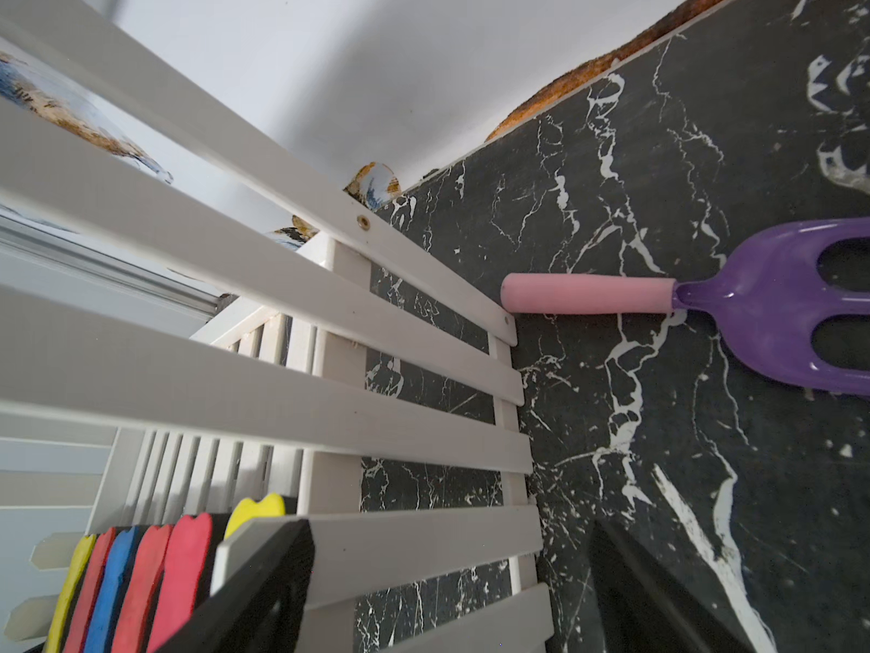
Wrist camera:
The purple-and-pink plastic garden fork at (769,297) is positioned to the gripper's right.
Along the tool axis, the purple-and-pink plastic garden fork at (769,297) sits beyond the tool tip by 9.2 centimeters.
In this camera frame, the fingers aim at the purple-and-pink plastic garden fork at (769,297) once they move up.
